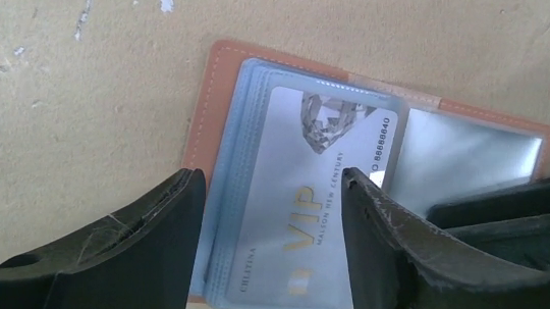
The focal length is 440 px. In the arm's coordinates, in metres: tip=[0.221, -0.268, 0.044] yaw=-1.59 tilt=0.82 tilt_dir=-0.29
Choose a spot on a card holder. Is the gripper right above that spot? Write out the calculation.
Card holder: at (209, 109)
Spot straight below the gripper: (258, 167)
Offset right in the picture ≈ -0.017 m
Offset up in the picture ≈ 0.022 m
Picture right, in the arm's axes = (cos(yaw), sin(yaw)) = (cos(-1.59), sin(-1.59)) = (-0.019, -1.000)
Picture up, in the arm's axes = (-sin(yaw), cos(yaw)) = (1.000, -0.019)
Move = offset right × picture right + offset up × picture up = -0.017 × (-0.019, -1.000) + 0.022 × (1.000, -0.019) = (0.022, 0.017) m
New position = tip + move = (0.221, -0.268) + (0.022, 0.017) = (0.243, -0.251) m
Distance to move = √(0.022² + 0.017²) = 0.028 m
Lined up (within 0.02 m)? 0.028 ≥ 0.02, so no
